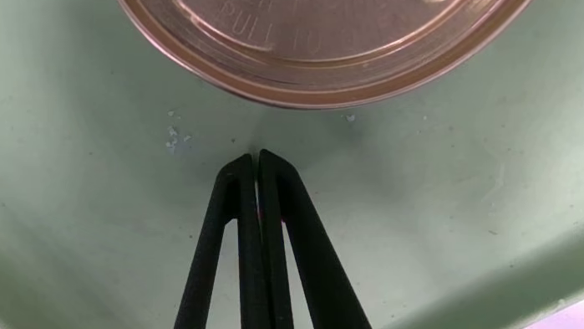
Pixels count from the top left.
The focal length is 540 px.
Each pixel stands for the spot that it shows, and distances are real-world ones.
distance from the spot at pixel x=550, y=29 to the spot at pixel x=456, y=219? 4.9cm
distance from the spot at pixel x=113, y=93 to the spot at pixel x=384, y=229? 8.4cm
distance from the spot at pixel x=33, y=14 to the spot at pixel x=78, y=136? 2.6cm
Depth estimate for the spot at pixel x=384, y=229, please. 15.4cm
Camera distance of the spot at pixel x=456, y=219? 14.5cm
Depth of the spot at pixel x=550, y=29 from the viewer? 13.6cm
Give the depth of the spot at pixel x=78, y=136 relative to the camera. 11.0cm
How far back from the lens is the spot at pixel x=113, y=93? 10.7cm
